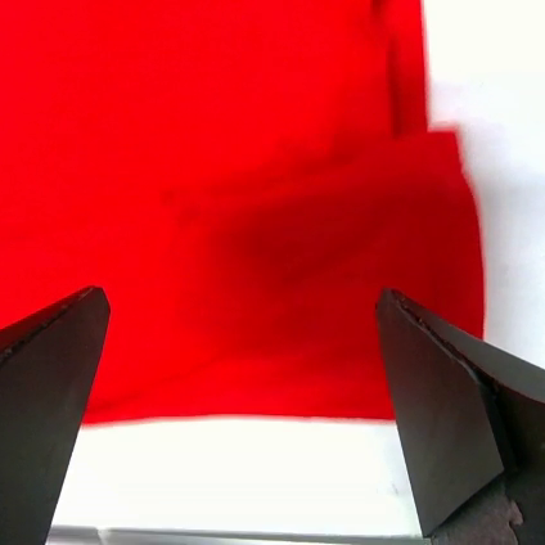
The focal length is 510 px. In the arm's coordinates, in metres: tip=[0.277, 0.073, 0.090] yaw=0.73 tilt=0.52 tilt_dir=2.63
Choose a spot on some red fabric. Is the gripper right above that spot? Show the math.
Red fabric: at (172, 120)
Going straight down, the gripper lands at: (281, 212)
Offset right in the image: about -0.047 m
Offset up in the image: about 0.038 m
Image right, in the arm's axes = (cos(yaw), sin(yaw)) = (cos(0.73), sin(0.73)) = (0.745, 0.667)
Image up, in the arm's axes = (-sin(yaw), cos(yaw)) = (-0.667, 0.745)
Move = offset right * image right + offset up * image up = -0.047 * (0.745, 0.667) + 0.038 * (-0.667, 0.745) = (-0.060, -0.003) m
Goal = tip + move = (0.277, 0.073) + (-0.060, -0.003) = (0.217, 0.070) m
Length of the move = sqrt((-0.060)^2 + (-0.003)^2) = 0.060 m
Lined up (within 0.02 m)? 0.060 >= 0.02, so no
